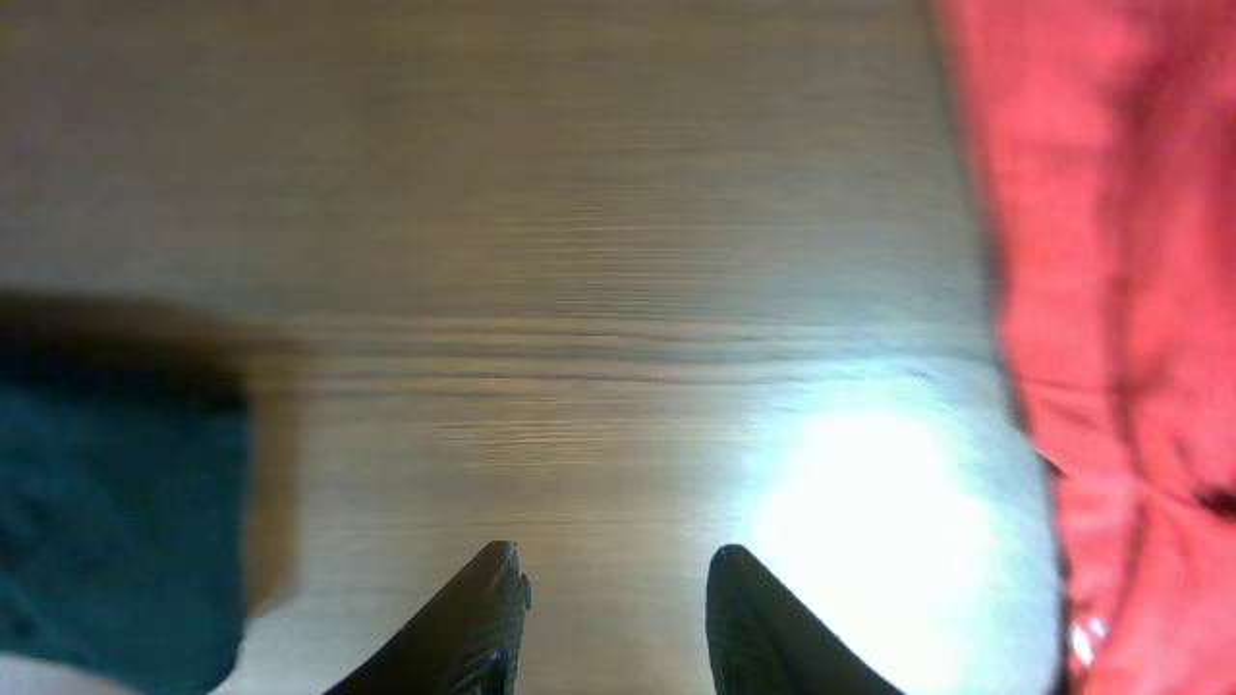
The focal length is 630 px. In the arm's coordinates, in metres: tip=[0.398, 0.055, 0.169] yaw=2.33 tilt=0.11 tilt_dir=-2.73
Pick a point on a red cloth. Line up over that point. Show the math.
Red cloth: pixel (1095, 78)
Going straight down, the gripper lands at: (599, 294)
Offset right in the picture ~ 0.177 m
Offset up in the picture ~ 0.085 m
Picture right, in the arm's axes = (cos(yaw), sin(yaw)) = (cos(2.33), sin(2.33)) = (-0.688, 0.725)
Picture up, in the arm's axes = (-sin(yaw), cos(yaw)) = (-0.725, -0.688)
Move = offset right * picture right + offset up * picture up = 0.177 * (-0.688, 0.725) + 0.085 * (-0.725, -0.688) = (-0.183, 0.070) m
Goal = tip + move = (0.398, 0.055) + (-0.183, 0.070) = (0.215, 0.125) m
Distance to move = sqrt((-0.183)**2 + 0.070**2) = 0.196 m
Lined up to begin with (within 0.02 m)? 0.196 >= 0.02, so no
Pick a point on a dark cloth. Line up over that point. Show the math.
Dark cloth: pixel (122, 441)
Going straight down, the gripper lands at: (599, 294)
Offset right in the picture ~ -0.198 m
Offset up in the picture ~ -0.058 m
Picture right, in the arm's axes = (cos(yaw), sin(yaw)) = (cos(2.33), sin(2.33)) = (-0.688, 0.725)
Picture up, in the arm's axes = (-sin(yaw), cos(yaw)) = (-0.725, -0.688)
Move = offset right * picture right + offset up * picture up = -0.198 * (-0.688, 0.725) + (-0.058) * (-0.725, -0.688) = (0.178, -0.104) m
Goal = tip + move = (0.398, 0.055) + (0.178, -0.104) = (0.576, -0.049) m
Distance to move = sqrt(0.178**2 + (-0.104)**2) = 0.206 m
Lined up to begin with (within 0.02 m)? 0.206 >= 0.02, so no
